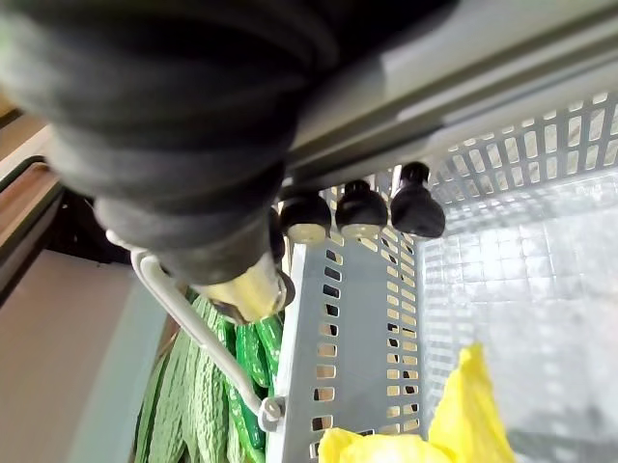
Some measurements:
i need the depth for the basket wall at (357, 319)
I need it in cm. It's 23.4 cm away.
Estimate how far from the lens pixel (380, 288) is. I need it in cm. It's about 26.7 cm away.
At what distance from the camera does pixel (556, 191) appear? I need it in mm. Around 265 mm.
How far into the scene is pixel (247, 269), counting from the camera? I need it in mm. 79 mm from the camera.
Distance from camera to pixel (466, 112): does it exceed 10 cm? Nope.
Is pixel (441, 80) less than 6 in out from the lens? Yep.
